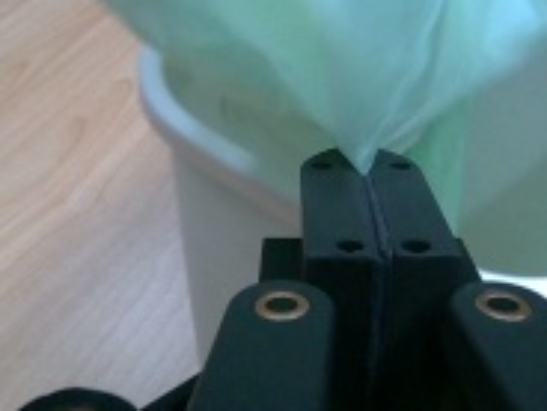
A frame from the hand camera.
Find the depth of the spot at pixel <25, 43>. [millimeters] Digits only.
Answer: 412
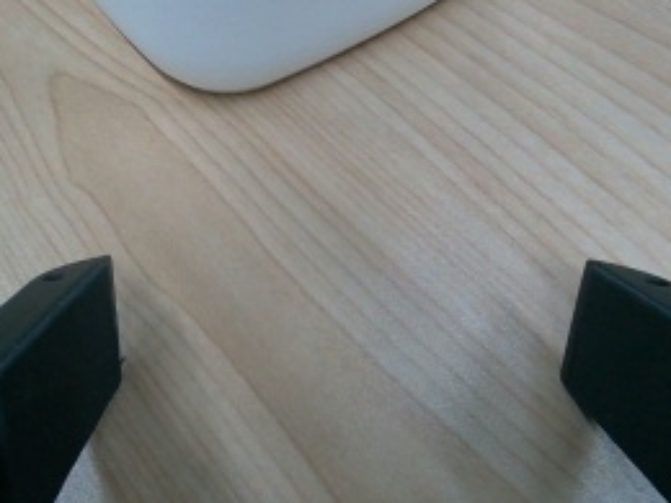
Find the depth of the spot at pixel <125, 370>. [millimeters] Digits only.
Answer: 100
